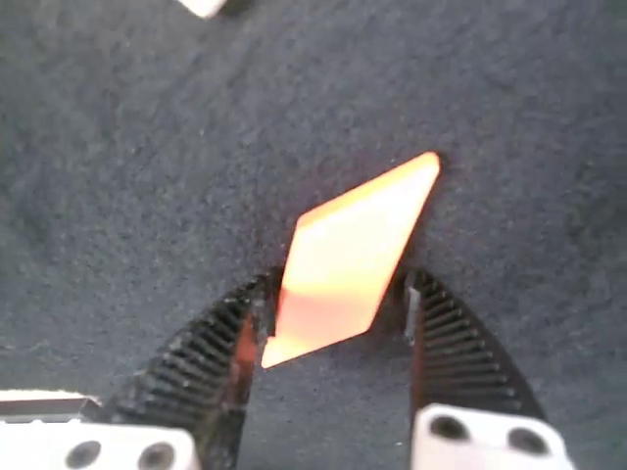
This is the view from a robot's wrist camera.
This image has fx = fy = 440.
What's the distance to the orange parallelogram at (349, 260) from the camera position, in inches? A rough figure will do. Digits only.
4
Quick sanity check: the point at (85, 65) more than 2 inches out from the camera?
Yes
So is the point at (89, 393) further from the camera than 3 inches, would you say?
Yes
